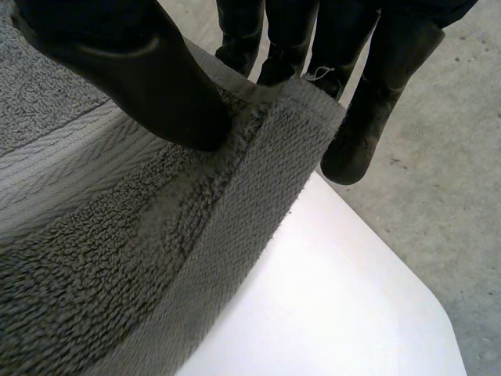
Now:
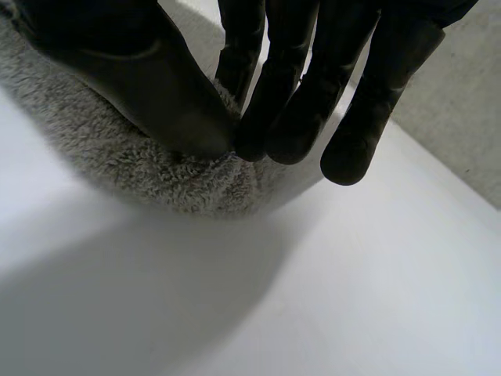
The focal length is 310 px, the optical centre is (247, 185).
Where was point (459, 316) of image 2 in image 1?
out of view
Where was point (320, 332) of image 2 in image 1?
out of view
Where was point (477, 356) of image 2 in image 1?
out of view
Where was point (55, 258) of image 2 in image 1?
out of view
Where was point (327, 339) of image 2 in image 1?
out of view
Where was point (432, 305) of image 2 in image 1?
out of view
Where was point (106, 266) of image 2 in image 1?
out of view
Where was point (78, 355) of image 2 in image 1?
out of view
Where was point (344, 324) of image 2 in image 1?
out of view
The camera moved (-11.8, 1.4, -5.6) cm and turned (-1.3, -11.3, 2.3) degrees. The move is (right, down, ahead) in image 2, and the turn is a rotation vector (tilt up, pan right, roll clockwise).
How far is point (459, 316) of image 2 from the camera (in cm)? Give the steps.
Match in image 1: out of view, so can't triangulate
Estimated depth: about 21.4 cm
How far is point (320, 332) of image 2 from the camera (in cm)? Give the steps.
Match in image 1: out of view, so can't triangulate
Estimated depth: about 14.4 cm
